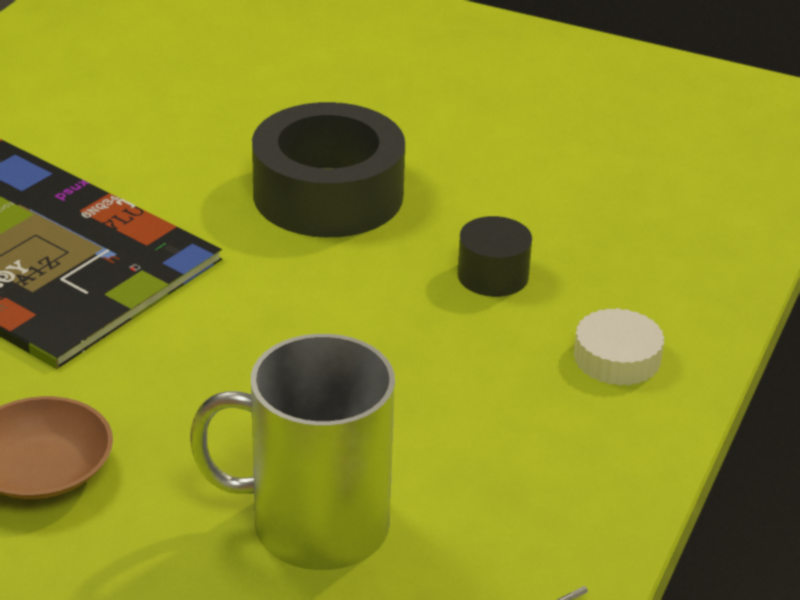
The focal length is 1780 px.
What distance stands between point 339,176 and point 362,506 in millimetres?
343

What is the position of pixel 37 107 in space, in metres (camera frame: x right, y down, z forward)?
(-0.296, -0.157, 1.450)

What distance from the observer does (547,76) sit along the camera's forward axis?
151.6 cm

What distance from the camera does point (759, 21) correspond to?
3.474 metres

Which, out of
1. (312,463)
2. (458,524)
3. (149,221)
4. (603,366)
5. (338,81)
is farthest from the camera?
(338,81)

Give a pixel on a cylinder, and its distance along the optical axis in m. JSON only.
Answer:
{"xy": [494, 256], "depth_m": 1.241}

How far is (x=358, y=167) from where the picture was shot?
51.29 inches

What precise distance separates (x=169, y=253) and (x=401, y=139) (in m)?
0.197

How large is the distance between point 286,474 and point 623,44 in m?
0.699

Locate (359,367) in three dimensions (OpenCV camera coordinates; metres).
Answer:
(-0.024, 0.040, 1.043)

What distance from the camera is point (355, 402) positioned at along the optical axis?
1060 mm

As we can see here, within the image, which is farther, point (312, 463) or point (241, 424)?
point (241, 424)

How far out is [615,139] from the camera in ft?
4.714

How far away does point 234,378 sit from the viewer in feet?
3.871

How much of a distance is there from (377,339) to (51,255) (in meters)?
0.246

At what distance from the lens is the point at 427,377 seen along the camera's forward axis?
1.187 m

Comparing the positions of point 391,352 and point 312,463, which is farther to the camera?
point 391,352

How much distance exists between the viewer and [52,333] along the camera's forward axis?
1197mm
